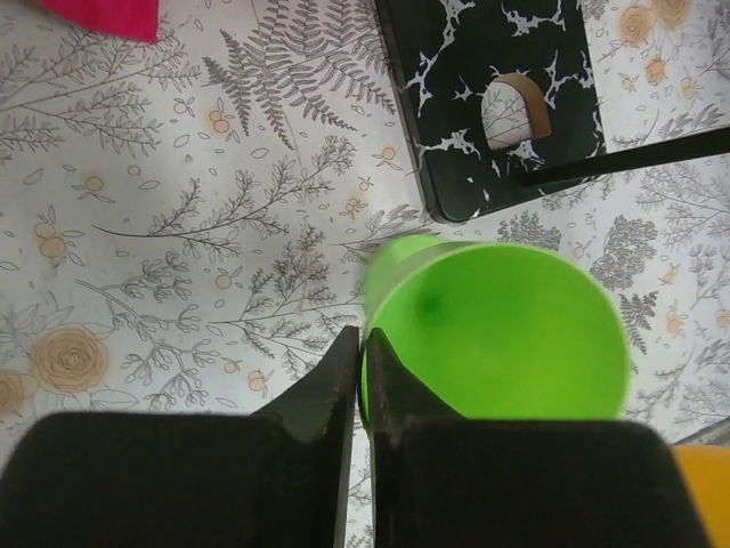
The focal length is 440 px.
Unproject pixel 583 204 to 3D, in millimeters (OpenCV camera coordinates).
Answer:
(166, -58, 340)

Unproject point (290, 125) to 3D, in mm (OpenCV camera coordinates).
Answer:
(-48, -96, 274)

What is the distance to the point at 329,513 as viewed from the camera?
0.07 meters

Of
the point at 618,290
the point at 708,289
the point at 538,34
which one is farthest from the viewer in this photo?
the point at 708,289

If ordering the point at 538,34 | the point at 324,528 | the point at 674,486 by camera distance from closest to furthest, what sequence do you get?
1. the point at 674,486
2. the point at 324,528
3. the point at 538,34

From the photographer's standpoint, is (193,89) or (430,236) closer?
(193,89)

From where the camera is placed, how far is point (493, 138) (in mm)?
295

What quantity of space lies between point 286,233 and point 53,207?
5.11 inches

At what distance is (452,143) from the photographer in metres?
0.28

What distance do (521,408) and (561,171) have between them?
16.2cm

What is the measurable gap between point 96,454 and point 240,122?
0.864ft

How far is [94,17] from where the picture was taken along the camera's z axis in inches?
8.91

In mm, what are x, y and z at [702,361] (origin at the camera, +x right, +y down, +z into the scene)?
(300, 73, 392)

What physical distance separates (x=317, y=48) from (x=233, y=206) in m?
0.11

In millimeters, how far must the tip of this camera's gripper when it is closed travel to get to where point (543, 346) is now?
70

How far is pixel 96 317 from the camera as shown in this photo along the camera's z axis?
255mm

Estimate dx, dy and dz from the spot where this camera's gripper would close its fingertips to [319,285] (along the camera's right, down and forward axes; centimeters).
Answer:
(-2.7, -1.5, 14.1)

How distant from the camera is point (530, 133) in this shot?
30.1 cm

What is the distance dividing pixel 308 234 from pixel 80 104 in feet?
0.47

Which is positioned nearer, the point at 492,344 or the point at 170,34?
the point at 492,344

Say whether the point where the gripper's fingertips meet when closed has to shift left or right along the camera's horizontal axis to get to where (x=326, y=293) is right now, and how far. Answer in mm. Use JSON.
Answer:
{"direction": "left", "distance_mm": 23}

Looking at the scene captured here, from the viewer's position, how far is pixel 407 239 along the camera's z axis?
29.3cm

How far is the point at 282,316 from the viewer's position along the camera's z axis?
28.5cm

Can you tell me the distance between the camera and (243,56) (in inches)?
10.34

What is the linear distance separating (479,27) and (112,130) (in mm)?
231

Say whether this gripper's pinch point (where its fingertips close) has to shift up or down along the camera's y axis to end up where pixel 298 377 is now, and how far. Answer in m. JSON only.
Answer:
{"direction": "down", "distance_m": 0.045}

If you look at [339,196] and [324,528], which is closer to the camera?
[324,528]
